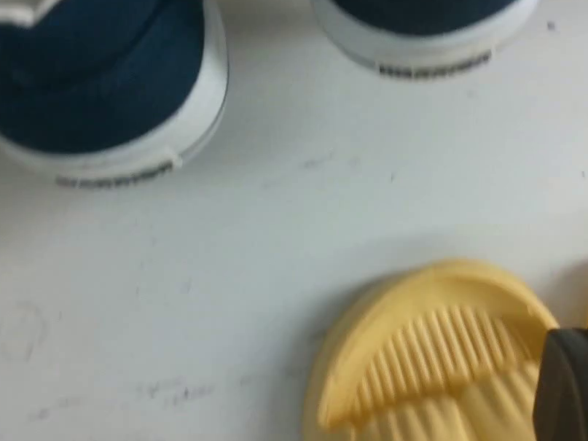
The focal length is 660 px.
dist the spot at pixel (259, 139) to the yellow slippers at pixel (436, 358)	4.4 in
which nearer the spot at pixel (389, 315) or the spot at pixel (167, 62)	The spot at pixel (167, 62)
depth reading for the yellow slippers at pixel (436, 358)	9.1 in
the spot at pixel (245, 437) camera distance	9.7 in
